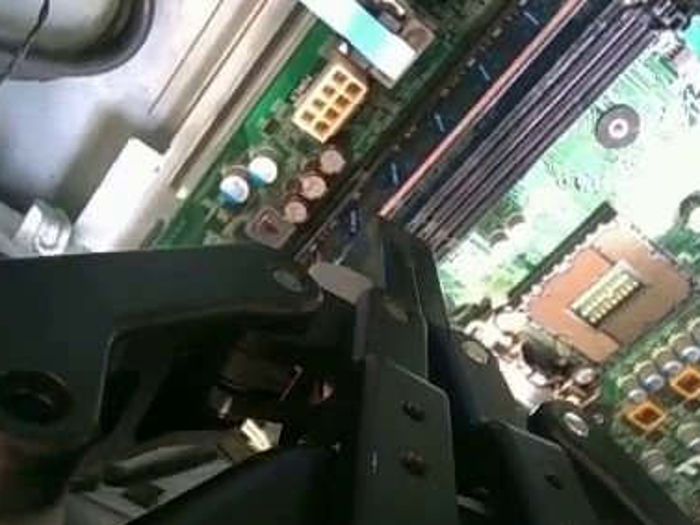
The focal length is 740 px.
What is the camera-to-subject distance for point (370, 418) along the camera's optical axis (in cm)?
8.5

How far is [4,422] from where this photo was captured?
0.065 m

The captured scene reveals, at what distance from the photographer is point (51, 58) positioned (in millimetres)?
195

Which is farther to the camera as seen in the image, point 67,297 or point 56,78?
point 56,78

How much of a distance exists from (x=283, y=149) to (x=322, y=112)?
0.068ft

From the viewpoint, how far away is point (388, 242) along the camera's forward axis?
0.150 metres

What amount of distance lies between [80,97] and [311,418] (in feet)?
0.471

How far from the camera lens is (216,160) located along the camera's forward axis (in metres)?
0.203

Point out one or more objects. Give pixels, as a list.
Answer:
- ram (505, 88)

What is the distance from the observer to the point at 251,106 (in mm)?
199

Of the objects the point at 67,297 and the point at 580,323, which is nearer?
the point at 67,297

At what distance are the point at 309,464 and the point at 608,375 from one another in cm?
18.0

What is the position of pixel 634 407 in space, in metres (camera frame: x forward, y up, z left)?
(0.241, -0.048, -0.095)

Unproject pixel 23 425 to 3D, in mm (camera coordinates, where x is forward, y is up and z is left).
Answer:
(66, -15, 29)

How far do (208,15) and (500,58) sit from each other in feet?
0.270

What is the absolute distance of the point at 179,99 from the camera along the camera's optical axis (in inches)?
8.24

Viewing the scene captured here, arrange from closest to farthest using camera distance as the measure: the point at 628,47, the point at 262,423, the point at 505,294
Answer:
the point at 262,423, the point at 628,47, the point at 505,294

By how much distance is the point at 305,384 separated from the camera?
11.3 centimetres
